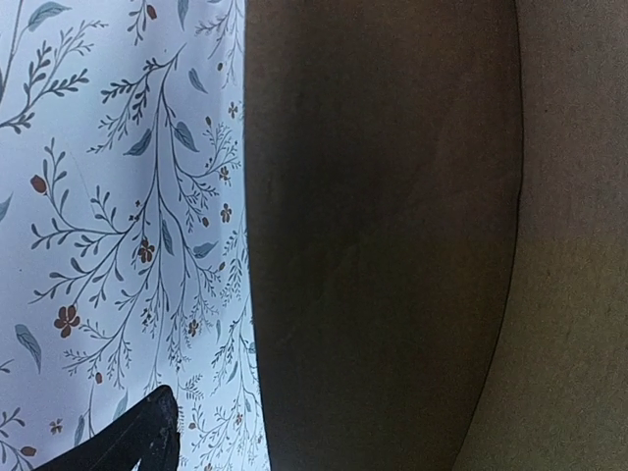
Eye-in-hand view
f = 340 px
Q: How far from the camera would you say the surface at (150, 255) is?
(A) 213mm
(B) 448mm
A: A
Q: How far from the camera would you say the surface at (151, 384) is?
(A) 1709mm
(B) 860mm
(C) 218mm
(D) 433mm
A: C
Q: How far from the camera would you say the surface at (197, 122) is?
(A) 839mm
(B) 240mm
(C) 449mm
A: B
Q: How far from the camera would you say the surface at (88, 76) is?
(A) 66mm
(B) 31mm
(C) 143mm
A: C
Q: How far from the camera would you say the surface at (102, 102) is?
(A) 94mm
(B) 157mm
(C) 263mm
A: B
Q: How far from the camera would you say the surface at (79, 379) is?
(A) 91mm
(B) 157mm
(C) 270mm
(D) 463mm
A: B
